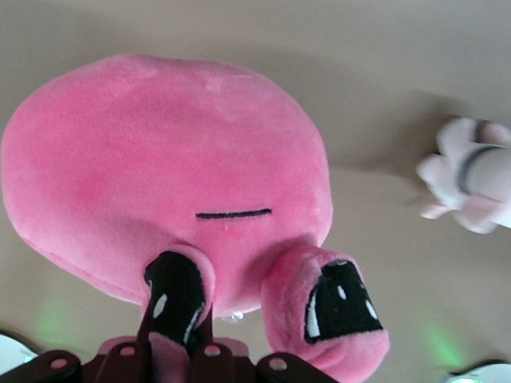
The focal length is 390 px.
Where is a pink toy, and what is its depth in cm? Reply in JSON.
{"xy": [136, 158], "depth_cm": 19.2}
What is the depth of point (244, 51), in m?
0.435
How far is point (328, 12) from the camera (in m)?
0.421
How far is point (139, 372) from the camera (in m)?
0.109
